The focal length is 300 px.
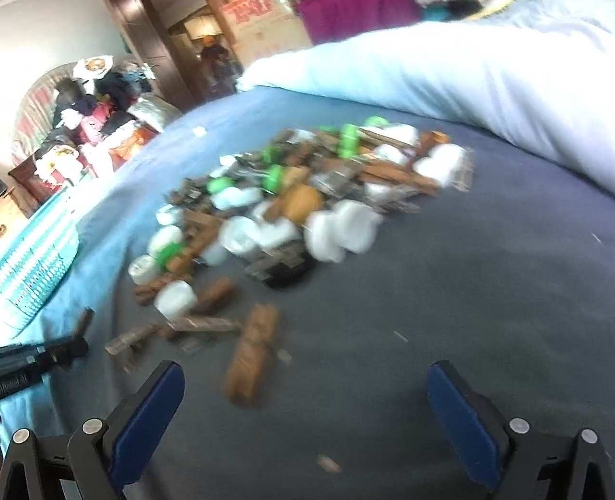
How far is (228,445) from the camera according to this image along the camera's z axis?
0.116 m

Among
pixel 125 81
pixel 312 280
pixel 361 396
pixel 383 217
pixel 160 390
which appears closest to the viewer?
pixel 160 390

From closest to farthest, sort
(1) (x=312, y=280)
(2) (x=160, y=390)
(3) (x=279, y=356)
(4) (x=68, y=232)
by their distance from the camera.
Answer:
1. (2) (x=160, y=390)
2. (3) (x=279, y=356)
3. (1) (x=312, y=280)
4. (4) (x=68, y=232)

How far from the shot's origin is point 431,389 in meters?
0.091

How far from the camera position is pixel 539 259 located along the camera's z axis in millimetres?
133

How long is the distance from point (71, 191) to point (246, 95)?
119.7 centimetres

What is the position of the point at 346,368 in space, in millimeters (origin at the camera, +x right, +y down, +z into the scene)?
(19, 56, 131)

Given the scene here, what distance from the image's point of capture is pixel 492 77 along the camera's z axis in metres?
0.198

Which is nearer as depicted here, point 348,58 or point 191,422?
point 191,422

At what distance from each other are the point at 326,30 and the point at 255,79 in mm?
676

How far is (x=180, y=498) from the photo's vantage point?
0.096 meters

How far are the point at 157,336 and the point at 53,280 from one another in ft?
1.031

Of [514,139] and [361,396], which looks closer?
[361,396]

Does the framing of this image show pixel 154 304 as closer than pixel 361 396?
No

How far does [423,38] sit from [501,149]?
0.163 meters

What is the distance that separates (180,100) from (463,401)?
2.834 meters

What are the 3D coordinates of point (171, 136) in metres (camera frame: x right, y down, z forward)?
(-0.456, -0.394, 0.877)

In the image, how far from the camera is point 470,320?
125mm

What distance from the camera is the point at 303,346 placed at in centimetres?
15.0

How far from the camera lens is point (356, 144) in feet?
0.877

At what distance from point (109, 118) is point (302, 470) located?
7.212 feet

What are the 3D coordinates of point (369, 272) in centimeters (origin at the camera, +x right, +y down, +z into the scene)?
(3.7, 1.3, 17.4)

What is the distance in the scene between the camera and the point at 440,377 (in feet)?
0.284
